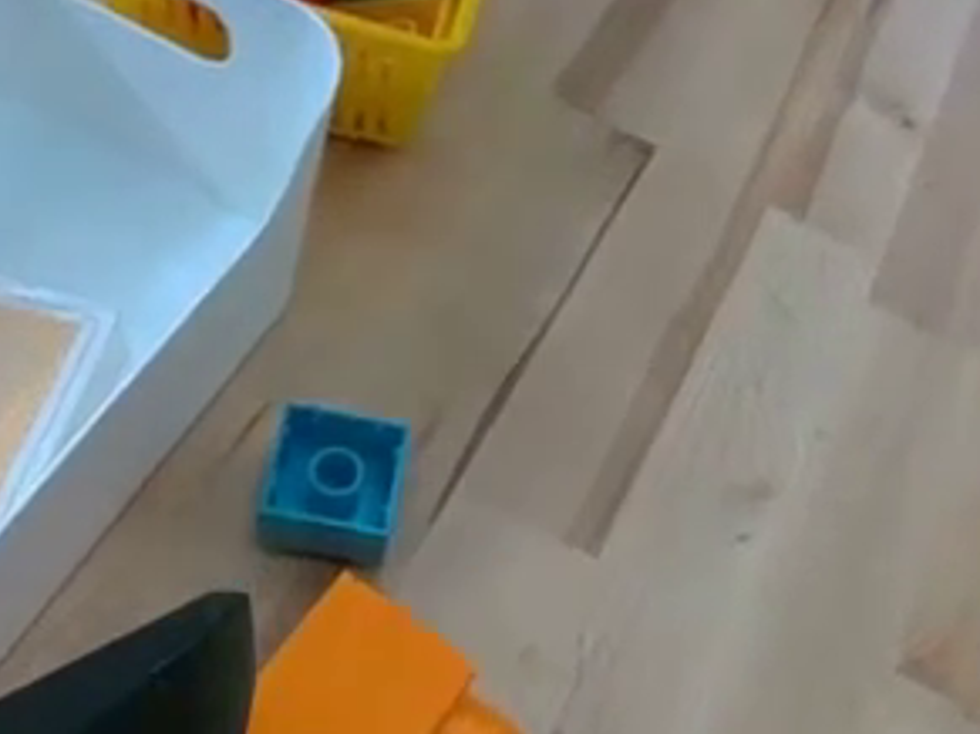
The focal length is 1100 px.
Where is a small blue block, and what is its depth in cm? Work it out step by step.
Position in the image: (335, 476)
Edges: (321, 554), (344, 412)
Size in pixels = √((344 - 321)² + (554 - 412)²) = 144 px
Actual size ≈ 3.6 cm
Depth = focal length · actual size / size in pixels = 1100 · 3.6 / 144 = 27.5 cm
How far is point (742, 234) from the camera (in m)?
0.369
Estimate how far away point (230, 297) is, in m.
0.262
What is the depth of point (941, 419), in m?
0.347
